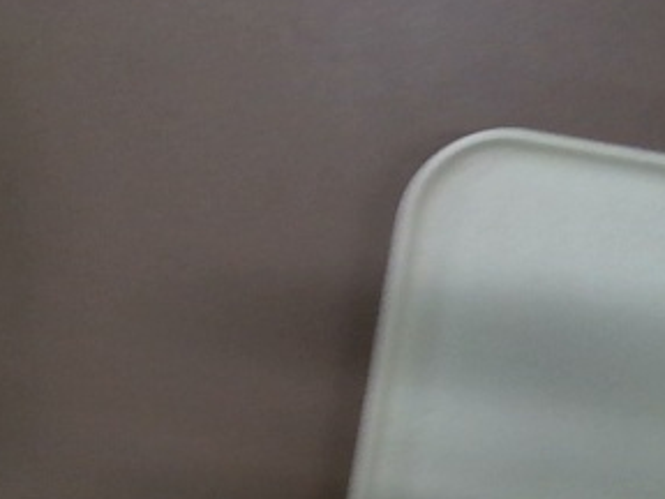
> i need the depth for point (488, 100)
Answer in inches. A rough figure will do.
12 inches.
> i need the depth for point (548, 437)
Answer in inches. A rough figure will do.
12 inches.
> i need the depth for point (546, 345)
Answer in inches. A rough figure will do.
12 inches.
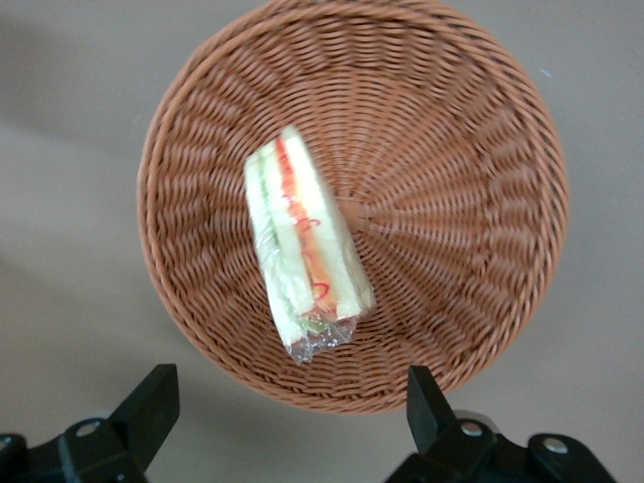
> i need the depth for point (300, 373)
Answer in inches. A rough figure will do.
12 inches.
> i need the depth for point (317, 229)
Answer in inches. A rough figure will do.
9 inches.
> i need the depth for point (102, 435)
Answer in inches. A rough figure will do.
4 inches.
